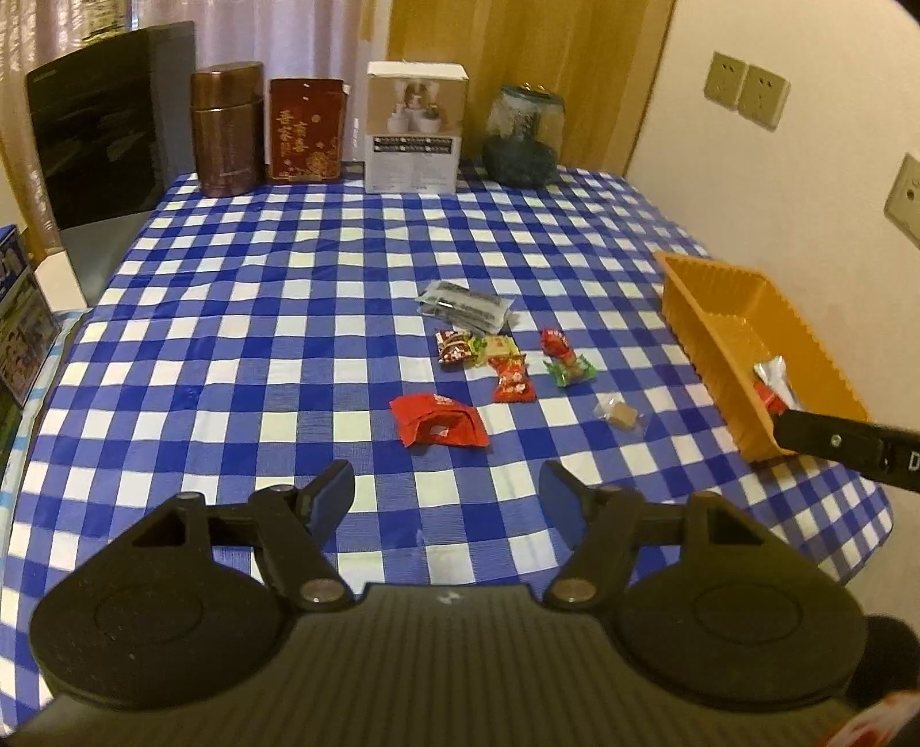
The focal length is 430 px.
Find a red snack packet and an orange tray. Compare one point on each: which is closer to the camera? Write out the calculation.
Red snack packet: pixel (426, 418), depth ≈ 30.0 cm
Orange tray: pixel (729, 317), depth ≈ 49.0 cm
Depths: 30.0 < 49.0
Closer to the camera: red snack packet
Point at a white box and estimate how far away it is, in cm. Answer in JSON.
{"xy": [417, 102], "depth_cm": 50.3}
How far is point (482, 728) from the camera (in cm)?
3.5
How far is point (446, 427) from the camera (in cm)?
31.0
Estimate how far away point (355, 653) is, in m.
0.05
